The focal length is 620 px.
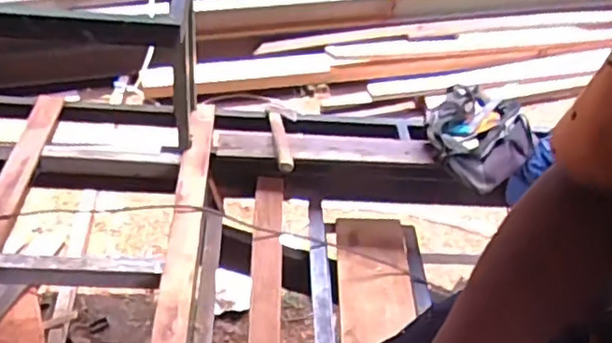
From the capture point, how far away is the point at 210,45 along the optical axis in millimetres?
2495

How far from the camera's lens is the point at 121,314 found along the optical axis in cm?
194.6

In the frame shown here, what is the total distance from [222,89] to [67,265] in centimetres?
149.7

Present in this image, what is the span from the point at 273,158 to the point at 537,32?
157.2 cm

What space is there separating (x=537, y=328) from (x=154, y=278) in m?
0.946

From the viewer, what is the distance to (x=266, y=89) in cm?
268.6

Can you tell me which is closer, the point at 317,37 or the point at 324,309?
the point at 324,309

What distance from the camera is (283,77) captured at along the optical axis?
266.4cm

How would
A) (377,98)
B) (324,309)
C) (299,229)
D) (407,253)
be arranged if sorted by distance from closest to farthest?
1. (324,309)
2. (407,253)
3. (299,229)
4. (377,98)

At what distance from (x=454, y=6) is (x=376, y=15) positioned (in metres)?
0.325

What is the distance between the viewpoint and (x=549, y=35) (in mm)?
2589

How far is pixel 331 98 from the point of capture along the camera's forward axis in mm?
2646

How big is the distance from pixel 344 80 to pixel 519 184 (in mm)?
1353

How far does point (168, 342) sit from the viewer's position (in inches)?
44.83

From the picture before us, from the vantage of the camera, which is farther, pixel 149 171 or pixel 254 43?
pixel 254 43

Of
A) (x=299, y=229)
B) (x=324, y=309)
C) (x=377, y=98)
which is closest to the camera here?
(x=324, y=309)

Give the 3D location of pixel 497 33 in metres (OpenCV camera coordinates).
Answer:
(0.798, -0.577, 2.580)

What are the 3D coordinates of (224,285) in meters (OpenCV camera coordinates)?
(-0.260, 0.364, 1.974)

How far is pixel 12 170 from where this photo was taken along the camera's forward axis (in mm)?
1448

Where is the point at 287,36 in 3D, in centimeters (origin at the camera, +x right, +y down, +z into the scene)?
(-7.7, -57.1, 262.4)

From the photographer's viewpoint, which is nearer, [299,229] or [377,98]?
[299,229]

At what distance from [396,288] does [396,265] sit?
68 millimetres

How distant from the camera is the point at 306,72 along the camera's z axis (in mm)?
2690
